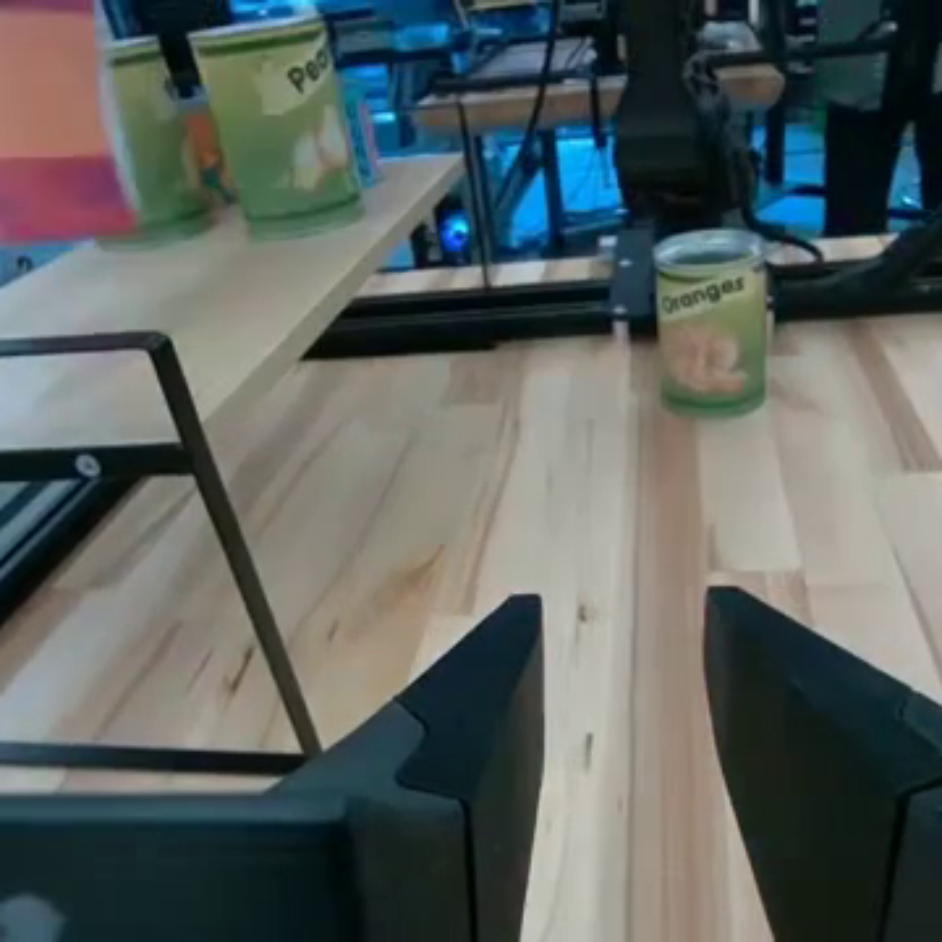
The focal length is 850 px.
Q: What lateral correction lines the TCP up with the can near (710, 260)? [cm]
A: That's 8.4 centimetres to the right.
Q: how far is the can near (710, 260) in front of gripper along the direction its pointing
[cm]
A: 40.1 centimetres.
